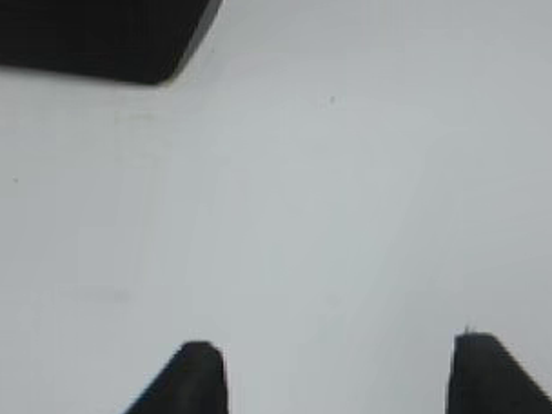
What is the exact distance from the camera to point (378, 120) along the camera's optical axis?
1.455ft

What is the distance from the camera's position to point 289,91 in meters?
0.458

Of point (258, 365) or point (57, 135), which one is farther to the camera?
point (57, 135)

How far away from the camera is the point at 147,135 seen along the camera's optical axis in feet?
1.458

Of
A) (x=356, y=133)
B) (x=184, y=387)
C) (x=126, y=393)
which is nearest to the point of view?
(x=184, y=387)

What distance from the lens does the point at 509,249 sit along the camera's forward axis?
395 millimetres

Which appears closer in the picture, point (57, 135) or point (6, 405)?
point (6, 405)

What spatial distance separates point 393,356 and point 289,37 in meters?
0.196

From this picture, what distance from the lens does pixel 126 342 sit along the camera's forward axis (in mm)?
377

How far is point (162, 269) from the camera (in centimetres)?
39.7

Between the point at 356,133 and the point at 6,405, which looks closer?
the point at 6,405

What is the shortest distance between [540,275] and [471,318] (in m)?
0.039

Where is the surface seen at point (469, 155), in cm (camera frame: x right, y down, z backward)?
(9.4, -2.5, -42.8)

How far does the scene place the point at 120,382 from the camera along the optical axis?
0.366m

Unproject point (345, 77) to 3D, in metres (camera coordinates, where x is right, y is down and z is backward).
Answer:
(0.036, -0.067, -0.462)

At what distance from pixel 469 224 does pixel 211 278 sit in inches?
4.72

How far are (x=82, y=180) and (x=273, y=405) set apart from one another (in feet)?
0.484

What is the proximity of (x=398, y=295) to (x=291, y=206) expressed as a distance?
6.8cm

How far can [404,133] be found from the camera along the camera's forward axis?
1.437 ft

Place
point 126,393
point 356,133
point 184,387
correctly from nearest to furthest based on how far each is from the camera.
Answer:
point 184,387 < point 126,393 < point 356,133

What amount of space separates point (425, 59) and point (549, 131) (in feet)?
0.253

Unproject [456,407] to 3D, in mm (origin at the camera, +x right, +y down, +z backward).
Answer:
(23, 25, -110)

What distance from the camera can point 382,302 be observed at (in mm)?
382
